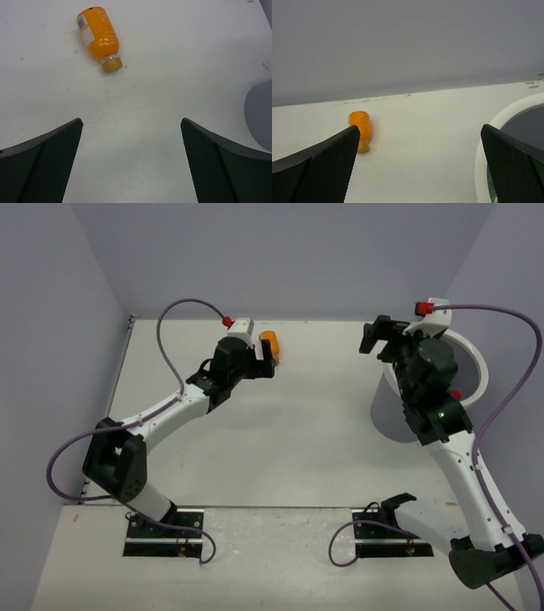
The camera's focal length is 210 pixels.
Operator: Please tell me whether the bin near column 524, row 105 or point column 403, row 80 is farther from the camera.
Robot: point column 403, row 80
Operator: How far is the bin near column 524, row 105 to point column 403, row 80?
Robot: ~48.4 cm
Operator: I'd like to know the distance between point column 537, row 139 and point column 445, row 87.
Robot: ~40.4 cm
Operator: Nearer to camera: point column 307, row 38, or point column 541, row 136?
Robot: point column 541, row 136
